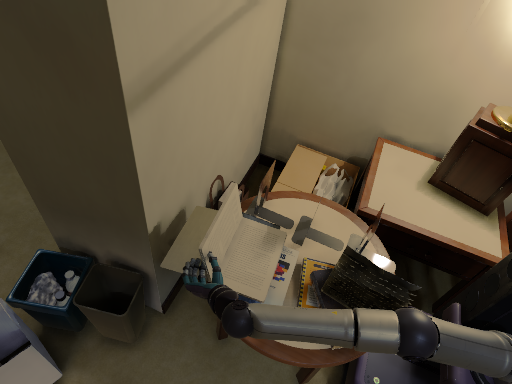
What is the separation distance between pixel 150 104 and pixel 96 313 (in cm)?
75.1

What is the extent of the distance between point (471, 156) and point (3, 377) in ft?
5.62

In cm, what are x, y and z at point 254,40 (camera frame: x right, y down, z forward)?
(-0.5, -54.8, 126.7)

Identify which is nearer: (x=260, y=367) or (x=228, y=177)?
(x=260, y=367)

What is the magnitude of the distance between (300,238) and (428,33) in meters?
0.92

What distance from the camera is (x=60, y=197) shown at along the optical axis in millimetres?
1095

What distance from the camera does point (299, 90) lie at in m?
1.71

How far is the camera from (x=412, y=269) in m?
1.76

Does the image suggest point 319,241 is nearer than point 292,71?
Yes

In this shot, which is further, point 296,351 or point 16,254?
point 16,254

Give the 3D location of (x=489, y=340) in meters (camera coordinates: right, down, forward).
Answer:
(0.491, 0.312, 0.736)

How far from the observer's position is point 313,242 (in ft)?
4.02

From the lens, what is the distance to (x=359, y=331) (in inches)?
26.74

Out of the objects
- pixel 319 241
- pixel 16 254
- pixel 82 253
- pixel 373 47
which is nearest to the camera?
pixel 319 241

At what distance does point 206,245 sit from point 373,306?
47.5 centimetres

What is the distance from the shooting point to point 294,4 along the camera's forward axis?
1454 mm

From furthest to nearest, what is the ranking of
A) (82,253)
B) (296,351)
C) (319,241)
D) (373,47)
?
(373,47) > (82,253) > (319,241) > (296,351)

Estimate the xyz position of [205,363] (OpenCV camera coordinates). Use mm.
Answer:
(-196, 664, 1355)

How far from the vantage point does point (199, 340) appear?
1409 millimetres

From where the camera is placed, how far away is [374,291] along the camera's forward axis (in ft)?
3.08

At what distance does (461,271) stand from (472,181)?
0.36 meters

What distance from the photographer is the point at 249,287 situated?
39.69 inches

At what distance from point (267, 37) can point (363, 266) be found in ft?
3.14
